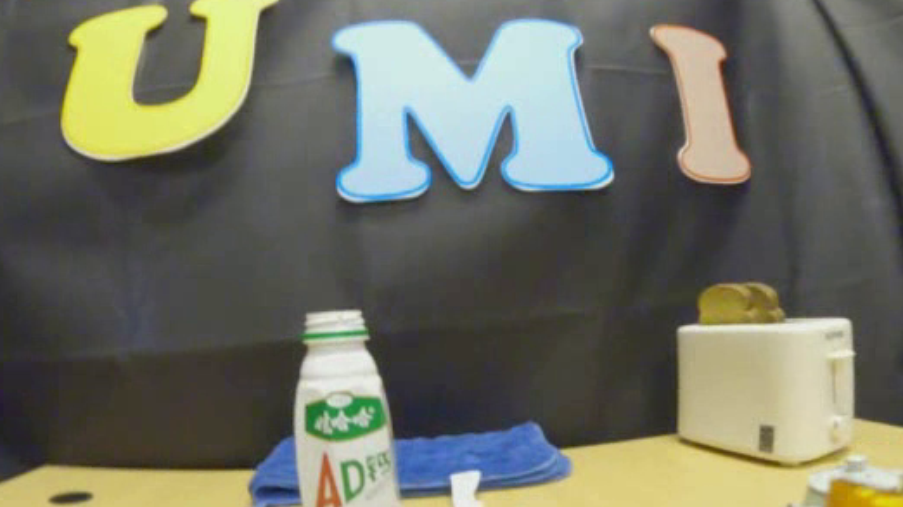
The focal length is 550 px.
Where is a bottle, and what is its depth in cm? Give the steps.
Position in the image: (345, 438)
Opposite edges: (296, 463), (394, 449)
Size in pixels = √((394 - 296)² + (463 - 449)²) = 99 px
Actual size ≈ 6.4 cm
Distance = focal length × actual size / size in pixels = 550 × 6.4 / 99 = 35.6 cm
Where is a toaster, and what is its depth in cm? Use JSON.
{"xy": [768, 374], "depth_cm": 49.4}
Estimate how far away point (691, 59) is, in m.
0.73
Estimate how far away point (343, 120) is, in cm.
69.4
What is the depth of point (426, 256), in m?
0.70
